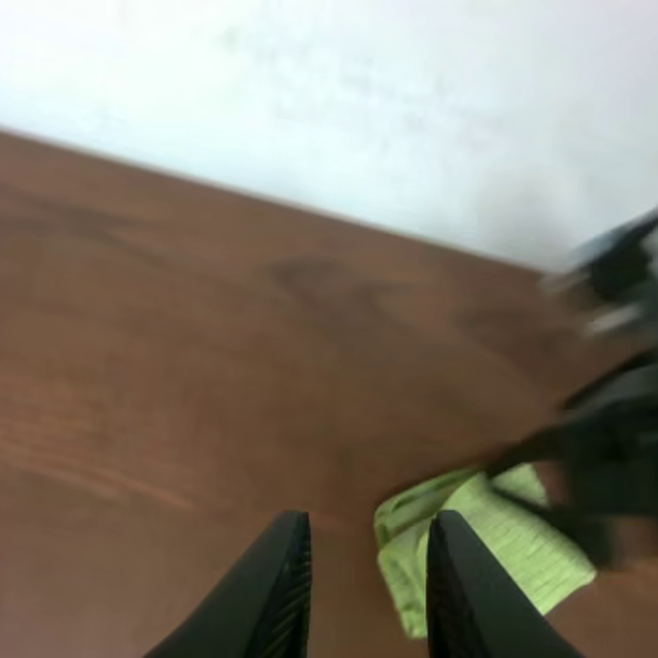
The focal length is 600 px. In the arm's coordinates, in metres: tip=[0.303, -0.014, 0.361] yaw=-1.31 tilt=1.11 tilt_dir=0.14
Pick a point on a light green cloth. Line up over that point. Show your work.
Light green cloth: pixel (549, 567)
Where the gripper would land: below the image
Error right in the image: about 0.237 m
Error up in the image: about 0.099 m
Image right, in the arm's axes = (cos(yaw), sin(yaw)) = (cos(-1.31), sin(-1.31)) = (0.258, -0.966)
Image up, in the arm's axes = (-sin(yaw), cos(yaw)) = (0.966, 0.258)
Move = error right * image right + error up * image up = 0.237 * (0.258, -0.966) + 0.099 * (0.966, 0.258) = (0.157, -0.203) m
Target = tip + move = (0.303, -0.014) + (0.157, -0.203) = (0.460, -0.217) m
Distance to move = sqrt(0.157^2 + (-0.203)^2) = 0.257 m
Lined up to begin with (within 0.02 m)? 0.257 >= 0.02, so no
